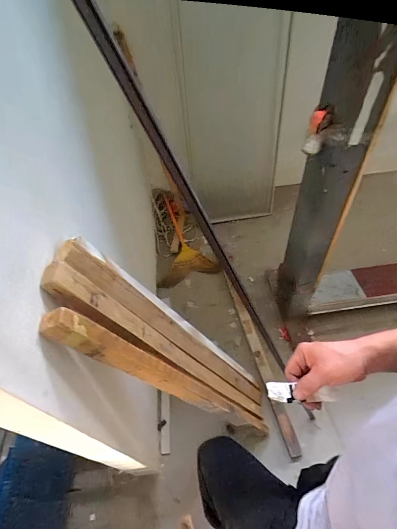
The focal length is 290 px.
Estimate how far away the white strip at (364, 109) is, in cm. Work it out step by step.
Edge pixels: (381, 71), (352, 146)
Actual size ≈ 21.6 cm
Size in the image = √((381 - 352)² + (146 - 71)²) = 80 px
Distance from the camera = focal length · actual size / size in the image = 290 · 21.6 / 80 = 78.3 cm
